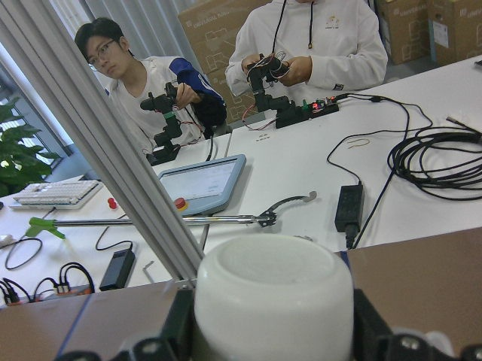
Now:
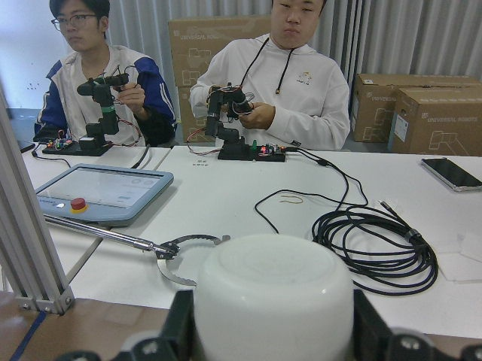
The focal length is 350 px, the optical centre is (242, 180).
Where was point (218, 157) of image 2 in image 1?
[276, 126]
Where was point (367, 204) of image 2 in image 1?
[433, 124]
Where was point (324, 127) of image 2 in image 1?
[362, 63]
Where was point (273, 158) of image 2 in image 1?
[326, 111]
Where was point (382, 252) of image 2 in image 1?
[460, 163]
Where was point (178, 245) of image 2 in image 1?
[274, 211]
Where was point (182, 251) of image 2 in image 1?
[279, 215]
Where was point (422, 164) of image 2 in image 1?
[477, 67]
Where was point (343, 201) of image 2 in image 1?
[408, 129]
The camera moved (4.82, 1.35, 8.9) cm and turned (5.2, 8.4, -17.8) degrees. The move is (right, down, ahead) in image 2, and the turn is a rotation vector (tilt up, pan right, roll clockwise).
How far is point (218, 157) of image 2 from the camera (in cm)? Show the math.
Same point in image 1: (276, 126)
Lens distortion: small
Without the rotation = (276, 126) rotated by (-5.2, -8.4, 17.8) degrees = (235, 163)
Disparity in x = 235 - 218 = 17 px
Pixels from centre = 235 - 242 = -7 px
Depth = (focal length × move right - pixels from centre × move ahead) / disparity = (350 × 4.82 - (-7) × 8.9) / 17 = (1687 - (-62.3)) / 17 = 1749.3 / 17 = 102.9 cm
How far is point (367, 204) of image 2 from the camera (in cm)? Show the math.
Same point in image 1: (433, 124)
Lens distortion: small
Without the rotation = (433, 124) rotated by (-5.2, -8.4, 17.8) degrees = (374, 207)
Disparity in x = 374 - 367 = 7 px, too small to triangulate
Depth by eye ≈ 80.1 cm
